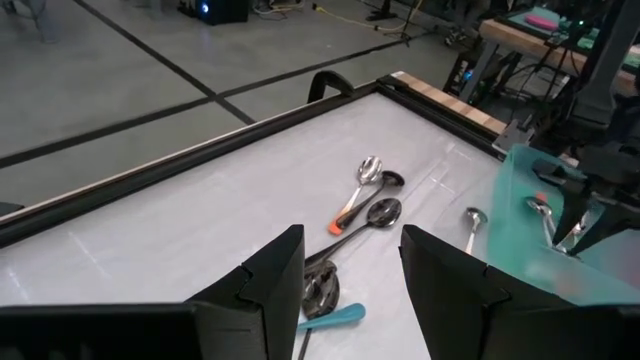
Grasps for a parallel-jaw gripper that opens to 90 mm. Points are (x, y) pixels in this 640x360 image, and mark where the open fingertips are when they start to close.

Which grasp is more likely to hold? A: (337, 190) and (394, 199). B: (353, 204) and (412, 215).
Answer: B

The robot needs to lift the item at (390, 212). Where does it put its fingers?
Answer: [[364, 203], [402, 225]]

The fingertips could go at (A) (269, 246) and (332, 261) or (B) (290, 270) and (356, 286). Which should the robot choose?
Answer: B

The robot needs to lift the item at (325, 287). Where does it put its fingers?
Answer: [[298, 278], [375, 314]]

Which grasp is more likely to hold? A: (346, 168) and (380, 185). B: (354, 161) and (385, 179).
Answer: B

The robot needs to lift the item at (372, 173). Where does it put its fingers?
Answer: [[355, 162], [384, 177]]

